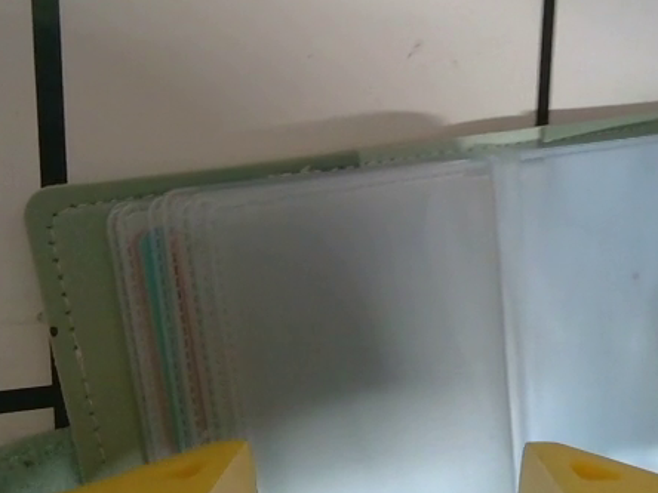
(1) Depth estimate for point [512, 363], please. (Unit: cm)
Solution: 12 cm
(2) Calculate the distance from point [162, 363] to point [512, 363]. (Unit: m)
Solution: 0.07 m
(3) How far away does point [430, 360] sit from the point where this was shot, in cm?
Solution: 11 cm
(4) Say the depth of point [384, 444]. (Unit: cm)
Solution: 11 cm
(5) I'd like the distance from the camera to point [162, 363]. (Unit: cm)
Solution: 10 cm
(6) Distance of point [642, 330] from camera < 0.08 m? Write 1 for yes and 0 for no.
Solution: 0
